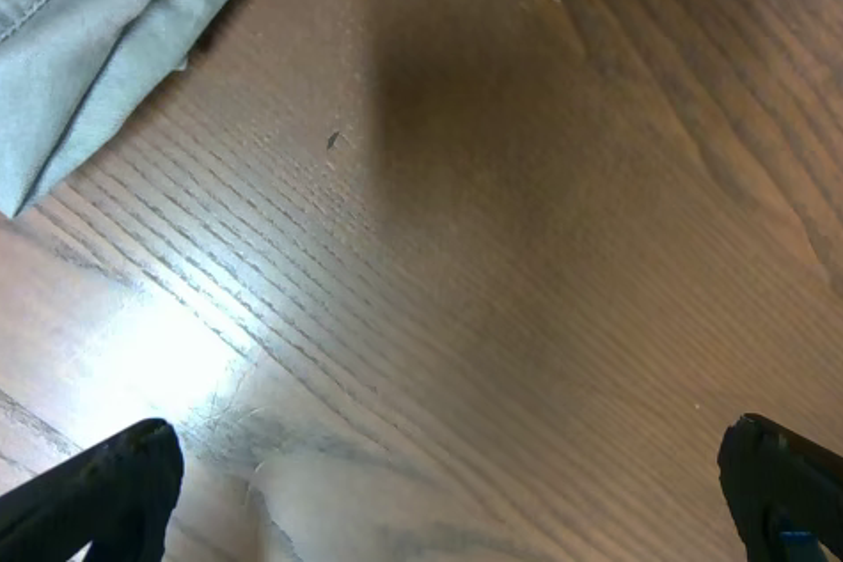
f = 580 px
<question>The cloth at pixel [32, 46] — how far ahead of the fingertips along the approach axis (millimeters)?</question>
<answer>The cloth at pixel [32, 46]: 97 millimeters.</answer>
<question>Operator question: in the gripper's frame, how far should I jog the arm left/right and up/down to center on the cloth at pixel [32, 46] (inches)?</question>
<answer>Go 4.6 inches to the left and 2.0 inches up.</answer>
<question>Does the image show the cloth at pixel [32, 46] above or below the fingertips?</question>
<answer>In the image, the cloth at pixel [32, 46] is above the fingertips.</answer>
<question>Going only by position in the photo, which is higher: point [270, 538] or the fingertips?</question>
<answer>The fingertips are higher in the photo.</answer>
